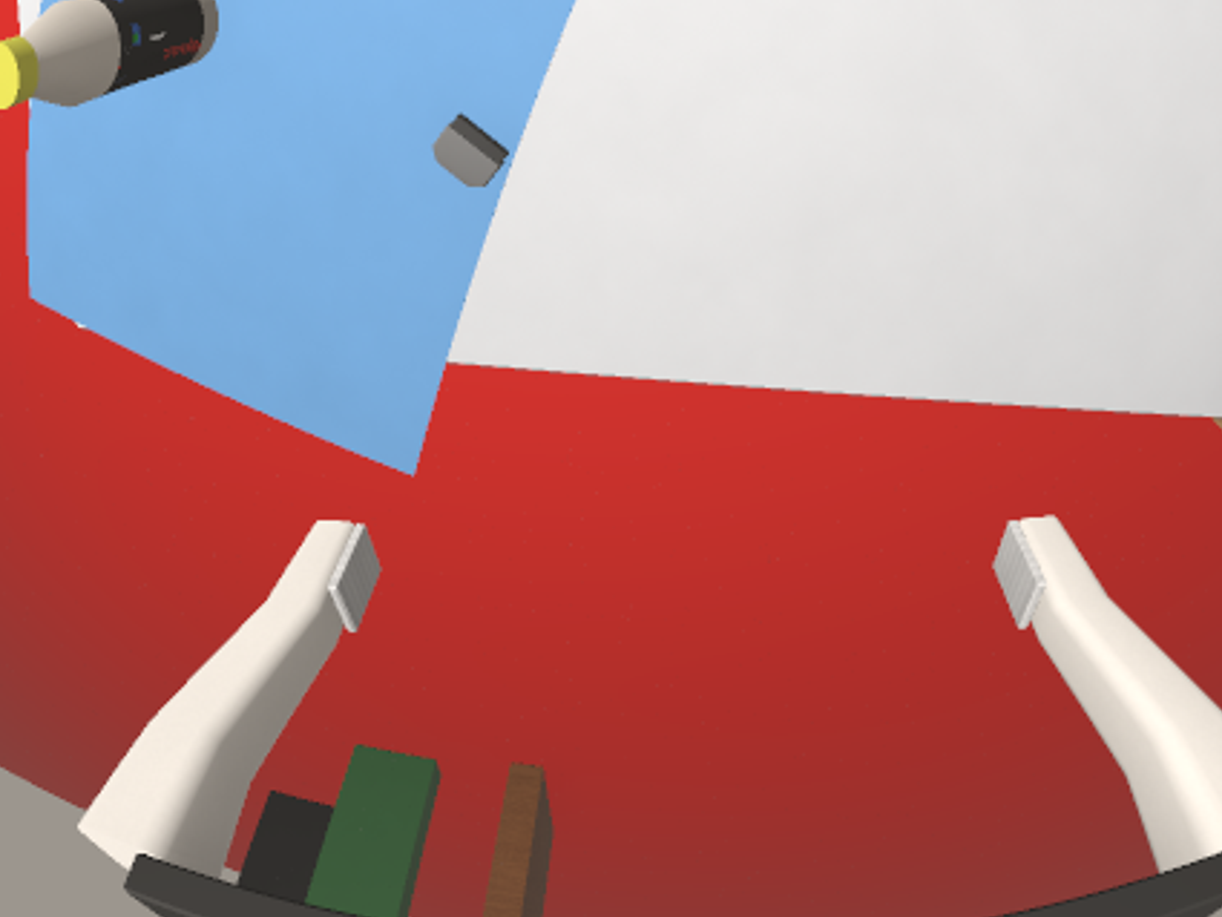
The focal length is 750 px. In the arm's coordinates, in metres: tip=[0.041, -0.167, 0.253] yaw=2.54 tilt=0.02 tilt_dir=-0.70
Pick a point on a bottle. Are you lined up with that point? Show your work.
Bottle: pixel (102, 44)
Where the gripper would land: (698, 133)
Error right in the image ≈ -0.270 m
Error up in the image ≈ 0.088 m
Image right, in the arm's axes = (cos(yaw), sin(yaw)) = (cos(2.54), sin(2.54)) = (-0.824, 0.566)
Image up, in the arm's axes = (-sin(yaw), cos(yaw)) = (-0.566, -0.824)
Move = error right × image right + error up × image up = -0.270 × (-0.824, 0.566) + 0.088 × (-0.566, -0.824) = (0.173, -0.225) m
Target = tip + move = (0.041, -0.167) + (0.173, -0.225) = (0.214, -0.392) m
Distance to move = √(0.173² + (-0.225)²) = 0.284 m
Lined up (within 0.02 m)? 0.284 ≥ 0.02, so no
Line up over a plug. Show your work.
Plug: pixel (470, 153)
Where the gripper would land: (698, 133)
Error right in the image ≈ -0.118 m
Error up in the image ≈ -0.005 m
Image right, in the arm's axes = (cos(yaw), sin(yaw)) = (cos(2.54), sin(2.54)) = (-0.824, 0.566)
Image up, in the arm's axes = (-sin(yaw), cos(yaw)) = (-0.566, -0.824)
Move = error right × image right + error up × image up = -0.118 × (-0.824, 0.566) + (-0.005) × (-0.566, -0.824) = (0.100, -0.063) m
Target = tip + move = (0.041, -0.167) + (0.100, -0.063) = (0.141, -0.230) m
Distance to move = √(0.100² + (-0.063)²) = 0.118 m
Lined up before moving (within 0.02 m)? 0.118 ≥ 0.02, so no
